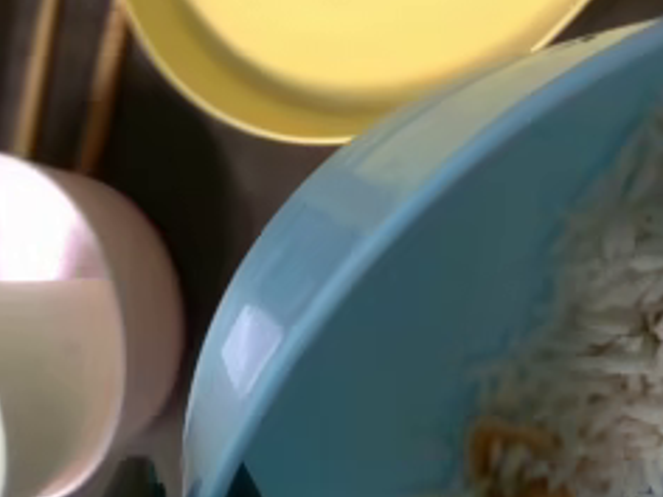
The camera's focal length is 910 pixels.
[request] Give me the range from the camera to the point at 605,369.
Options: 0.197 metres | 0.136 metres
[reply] 0.136 metres
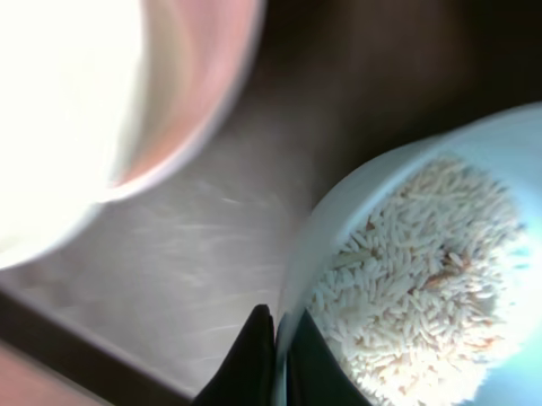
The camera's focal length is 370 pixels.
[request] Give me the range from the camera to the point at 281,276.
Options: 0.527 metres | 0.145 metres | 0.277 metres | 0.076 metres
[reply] 0.145 metres
